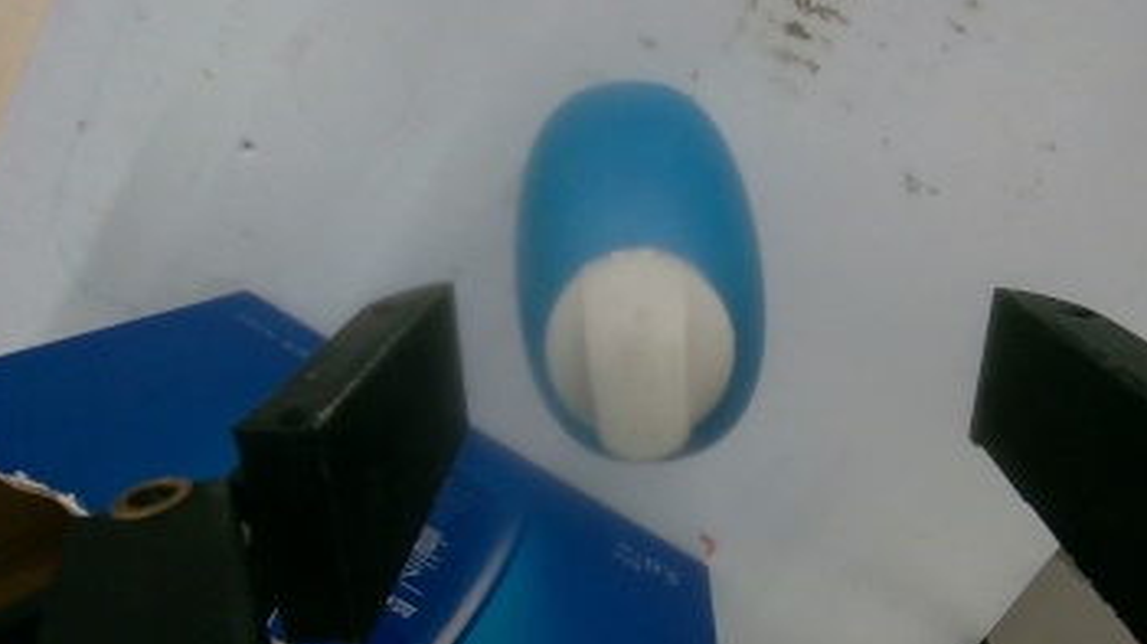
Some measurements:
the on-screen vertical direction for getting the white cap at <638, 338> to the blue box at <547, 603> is down
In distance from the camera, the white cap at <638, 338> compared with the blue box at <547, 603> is closer.
